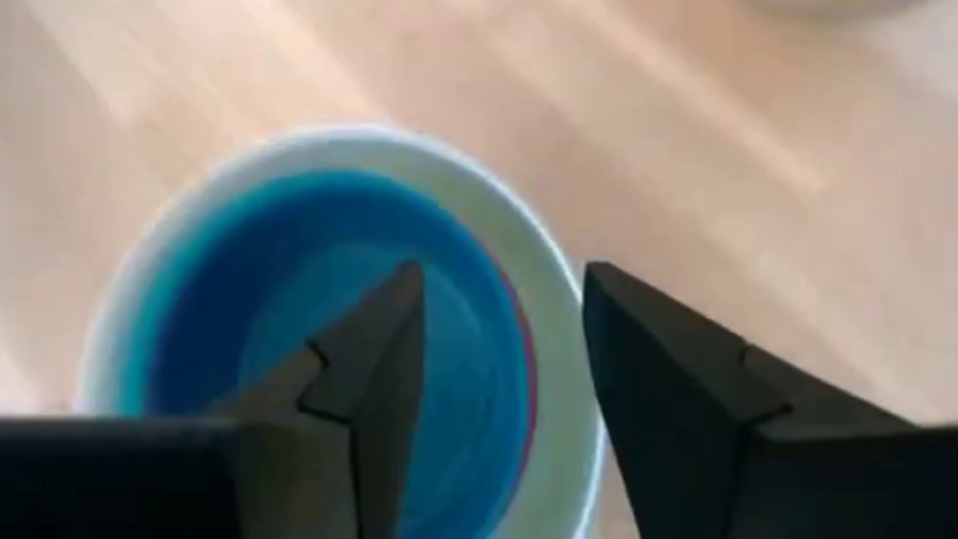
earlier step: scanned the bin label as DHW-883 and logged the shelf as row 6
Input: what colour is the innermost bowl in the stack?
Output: blue
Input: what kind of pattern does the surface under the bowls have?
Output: light wood grain
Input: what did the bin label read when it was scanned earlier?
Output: the bin label read DHW-883.
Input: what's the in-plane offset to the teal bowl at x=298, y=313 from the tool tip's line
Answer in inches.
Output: left: 2.3 inches, then down: 2.1 inches
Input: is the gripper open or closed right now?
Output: it's open
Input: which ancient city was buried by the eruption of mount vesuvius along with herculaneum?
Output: pompeii
